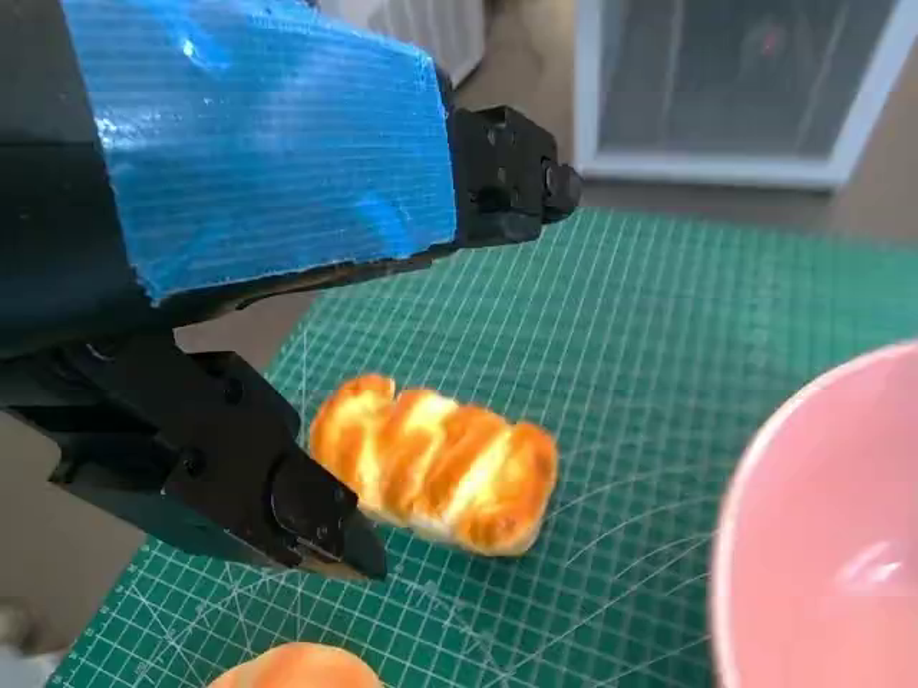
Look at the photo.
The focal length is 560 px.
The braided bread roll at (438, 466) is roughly 6 centimetres across.
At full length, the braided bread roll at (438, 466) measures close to 11 centimetres.
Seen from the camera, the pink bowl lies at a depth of 19 centimetres.
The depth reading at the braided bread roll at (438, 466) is 22 centimetres.
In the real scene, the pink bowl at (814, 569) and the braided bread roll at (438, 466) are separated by 14 centimetres, point to point.
